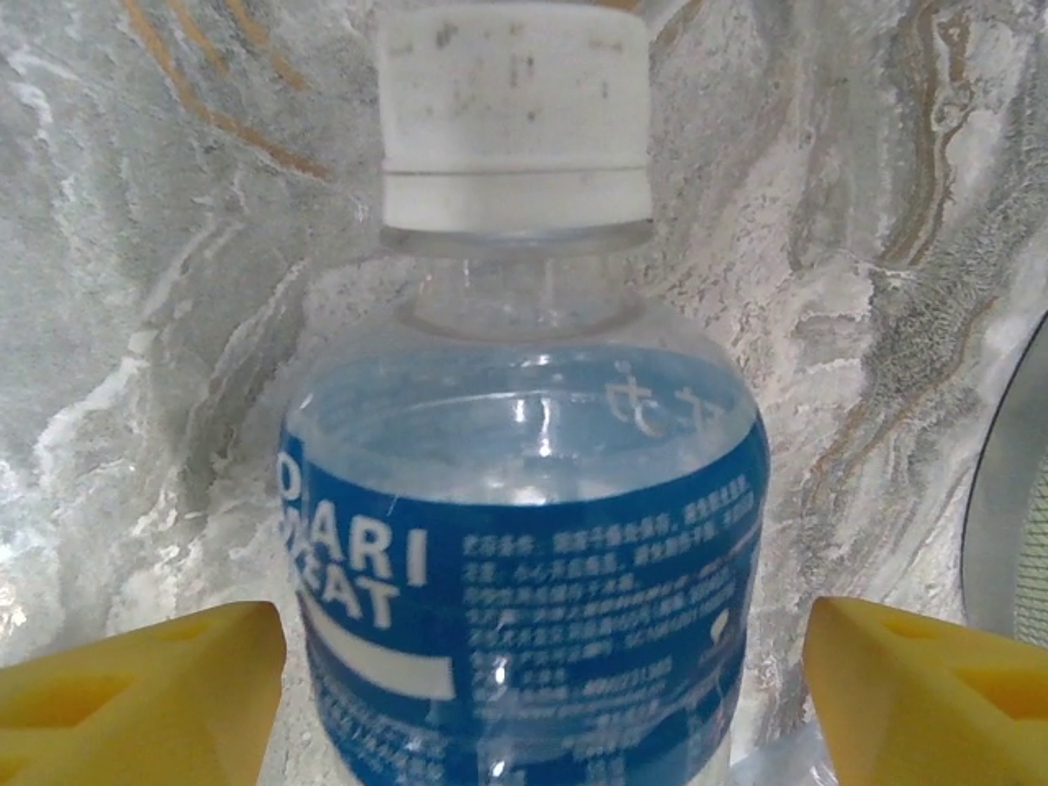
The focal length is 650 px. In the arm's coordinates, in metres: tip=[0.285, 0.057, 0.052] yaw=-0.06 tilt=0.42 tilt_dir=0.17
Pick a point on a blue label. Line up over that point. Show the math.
Blue label: at (551, 645)
Spot straight below the gripper: (541, 635)
Error right in the picture ≈ -0.007 m
Error up in the picture ≈ 0.018 m
Picture right, in the arm's axes = (cos(yaw), sin(yaw)) = (cos(-0.06), sin(-0.06)) = (0.998, -0.060)
Picture up, in the arm's axes = (-sin(yaw), cos(yaw)) = (0.060, 0.998)
Move = error right × picture right + error up × picture up = -0.007 × (0.998, -0.060) + 0.018 × (0.060, 0.998) = (-0.006, 0.018) m
New position = tip + move = (0.285, 0.057) + (-0.006, 0.018) = (0.279, 0.075) m
Length of the move = √((-0.006)² + 0.018²) = 0.019 m
Lined up to begin with (within 0.02 m)? 0.019 < 0.02, so yes
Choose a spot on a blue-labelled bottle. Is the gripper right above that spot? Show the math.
Blue-labelled bottle: at (521, 462)
Spot straight below the gripper: (541, 635)
Error right in the picture ≈ -0.007 m
Error up in the picture ≈ 0.035 m
Picture right, in the arm's axes = (cos(yaw), sin(yaw)) = (cos(-0.06), sin(-0.06)) = (0.998, -0.060)
Picture up, in the arm's axes = (-sin(yaw), cos(yaw)) = (0.060, 0.998)
Move = error right × picture right + error up × picture up = -0.007 × (0.998, -0.060) + 0.035 × (0.060, 0.998) = (-0.005, 0.035) m
New position = tip + move = (0.285, 0.057) + (-0.005, 0.035) = (0.280, 0.092) m
Length of the move = √((-0.005)² + 0.035²) = 0.035 m
Lined up (within 0.02 m)? 0.035 ≥ 0.02, so no
